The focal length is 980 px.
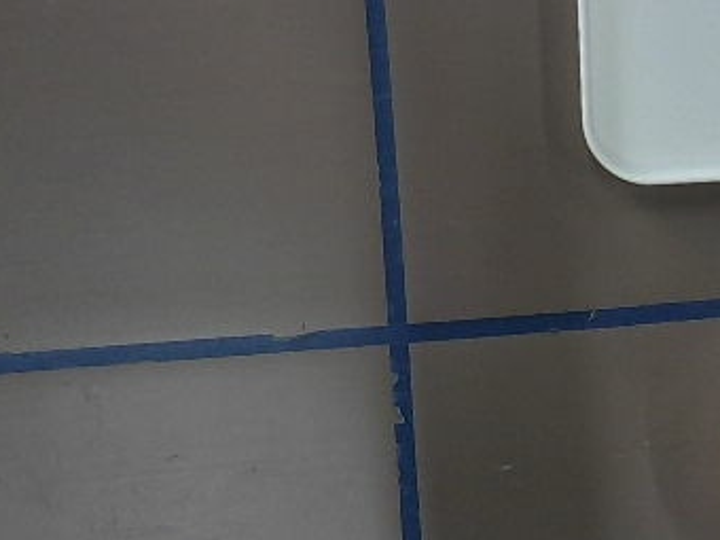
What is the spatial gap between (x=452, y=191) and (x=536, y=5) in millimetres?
104

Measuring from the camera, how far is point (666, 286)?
504 millimetres

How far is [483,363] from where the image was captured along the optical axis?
505 millimetres

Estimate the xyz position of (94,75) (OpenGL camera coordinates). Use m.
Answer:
(-0.133, 0.097, -0.501)

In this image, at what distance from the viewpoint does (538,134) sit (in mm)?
501

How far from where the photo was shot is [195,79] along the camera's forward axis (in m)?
0.501

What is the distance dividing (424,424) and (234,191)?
15.4cm

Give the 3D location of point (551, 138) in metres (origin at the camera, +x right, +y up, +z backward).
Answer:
(0.098, 0.067, -0.501)

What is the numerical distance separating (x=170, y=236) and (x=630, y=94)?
0.245 m

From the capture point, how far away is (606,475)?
1.663 feet

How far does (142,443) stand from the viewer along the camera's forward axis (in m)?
0.506

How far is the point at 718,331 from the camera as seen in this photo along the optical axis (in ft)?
1.654

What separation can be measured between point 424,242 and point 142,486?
0.191 m

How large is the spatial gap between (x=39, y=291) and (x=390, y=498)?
0.208 metres

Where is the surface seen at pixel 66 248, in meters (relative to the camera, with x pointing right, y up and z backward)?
(-0.148, 0.011, -0.504)

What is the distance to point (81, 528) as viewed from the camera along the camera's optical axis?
0.508 metres

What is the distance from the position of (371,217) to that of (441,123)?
0.195ft

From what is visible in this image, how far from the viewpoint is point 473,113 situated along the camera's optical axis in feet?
1.644
